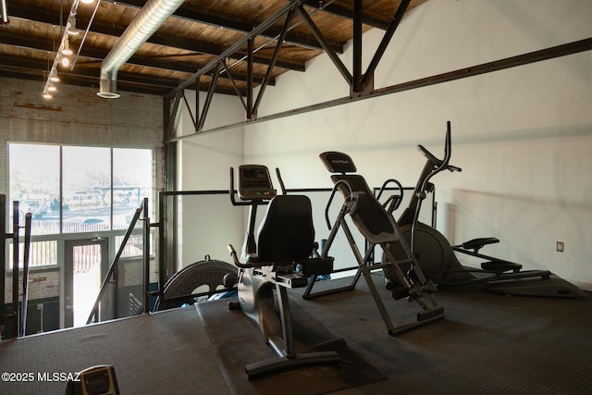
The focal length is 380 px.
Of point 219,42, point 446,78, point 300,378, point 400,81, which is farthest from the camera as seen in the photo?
point 219,42

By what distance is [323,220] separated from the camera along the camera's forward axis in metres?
6.57

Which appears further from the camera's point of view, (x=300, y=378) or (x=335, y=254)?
(x=335, y=254)

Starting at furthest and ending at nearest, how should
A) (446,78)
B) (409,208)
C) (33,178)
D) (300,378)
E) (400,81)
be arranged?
(33,178) → (400,81) → (409,208) → (446,78) → (300,378)

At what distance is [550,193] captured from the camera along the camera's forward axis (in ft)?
13.5

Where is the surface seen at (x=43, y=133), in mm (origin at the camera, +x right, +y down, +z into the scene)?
(-5352, -1350, 8062)

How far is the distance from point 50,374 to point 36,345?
52 cm

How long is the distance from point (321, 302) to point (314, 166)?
3866 mm

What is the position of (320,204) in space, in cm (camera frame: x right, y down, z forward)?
(39, 12, 610)

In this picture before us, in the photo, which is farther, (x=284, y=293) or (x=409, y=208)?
(x=409, y=208)

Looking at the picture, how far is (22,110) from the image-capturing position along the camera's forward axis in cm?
788

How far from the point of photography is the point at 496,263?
402cm

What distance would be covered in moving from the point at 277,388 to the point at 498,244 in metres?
3.54

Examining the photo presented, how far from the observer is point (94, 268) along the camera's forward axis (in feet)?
28.7

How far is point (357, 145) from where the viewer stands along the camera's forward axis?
251 inches

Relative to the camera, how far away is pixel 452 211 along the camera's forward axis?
16.5 feet

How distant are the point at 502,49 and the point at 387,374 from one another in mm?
3922

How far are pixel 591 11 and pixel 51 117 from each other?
9.25 m

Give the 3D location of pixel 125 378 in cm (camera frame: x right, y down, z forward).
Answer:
(-104, 110, 231)

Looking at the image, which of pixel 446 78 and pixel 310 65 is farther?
pixel 310 65

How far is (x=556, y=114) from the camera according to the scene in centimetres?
403

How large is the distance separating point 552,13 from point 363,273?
3.43m

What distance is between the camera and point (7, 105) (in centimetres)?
773
